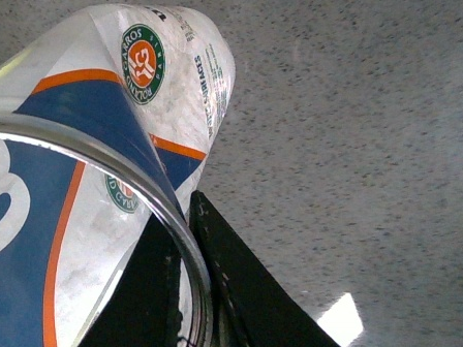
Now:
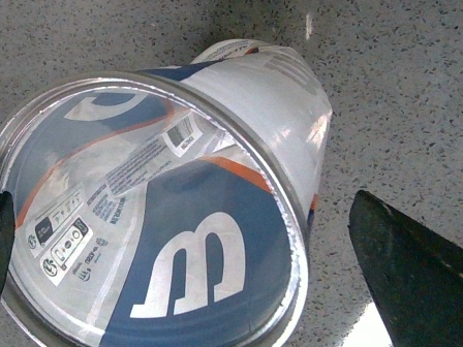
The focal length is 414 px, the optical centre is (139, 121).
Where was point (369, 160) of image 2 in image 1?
[406, 139]
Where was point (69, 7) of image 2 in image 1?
out of view
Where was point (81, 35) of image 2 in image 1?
out of view
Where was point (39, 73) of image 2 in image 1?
hidden
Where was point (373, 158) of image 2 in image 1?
[410, 138]
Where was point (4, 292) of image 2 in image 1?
on the gripper
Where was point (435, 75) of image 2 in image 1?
out of view
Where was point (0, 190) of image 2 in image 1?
on the gripper
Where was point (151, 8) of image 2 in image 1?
out of view
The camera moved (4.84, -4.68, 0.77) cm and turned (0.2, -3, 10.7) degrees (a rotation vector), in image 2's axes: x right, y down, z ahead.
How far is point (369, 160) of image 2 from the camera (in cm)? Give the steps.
Same point in image 1: (406, 139)
Lens distortion: small
Corrected for the turn = (406, 139) rotated by (-0.2, 3, -10.7) degrees = (436, 87)
Shift in y = 87 − 160 = -73 px
Pixels from centre = 87 − 121 = -34 px
Depth = (focal length × move down − pixels from centre × move ahead) / shift = (414 × (-4.68) − (-34) × 0.77) / (-73) = (-1937.52 − (-26.18)) / (-73) = -1911.34 / (-73) = 26.2 cm
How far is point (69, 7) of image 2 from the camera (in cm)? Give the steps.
Same point in image 1: out of view, so can't triangulate
Depth by eye ≈ 31.0 cm
